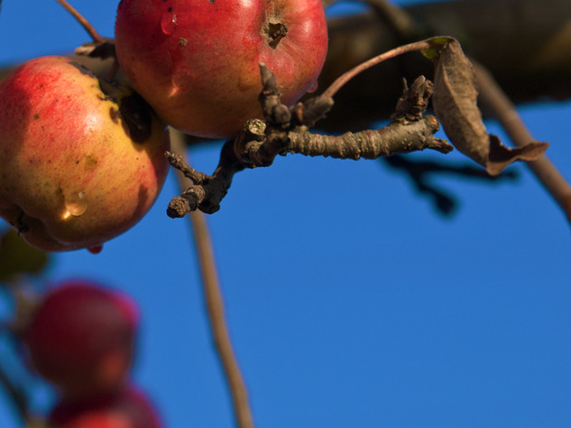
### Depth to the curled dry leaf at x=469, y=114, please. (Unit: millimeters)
279 millimeters.

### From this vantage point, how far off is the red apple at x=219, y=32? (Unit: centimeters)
29.6 centimeters.

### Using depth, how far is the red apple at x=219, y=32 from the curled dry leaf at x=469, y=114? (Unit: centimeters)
6.1 centimeters.

